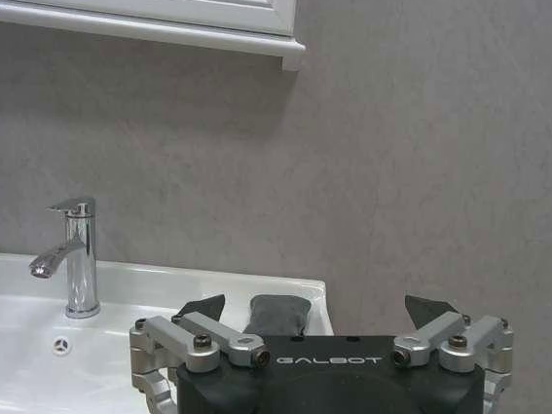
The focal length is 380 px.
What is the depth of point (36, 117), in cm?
61.1
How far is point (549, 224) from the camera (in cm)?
69.3
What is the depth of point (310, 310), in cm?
62.0
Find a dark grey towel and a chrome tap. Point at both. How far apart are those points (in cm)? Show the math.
Dark grey towel: pixel (278, 315), depth: about 56.2 cm
Chrome tap: pixel (78, 248), depth: about 55.8 cm
Difference across the image: about 31.4 cm
Depth difference = 56.2 - 55.8 = 0.4 cm
Total distance = sqrt(difference across the image^2 + depth difference^2) = sqrt(31.4^2 + 0.4^2) = 31.4 cm
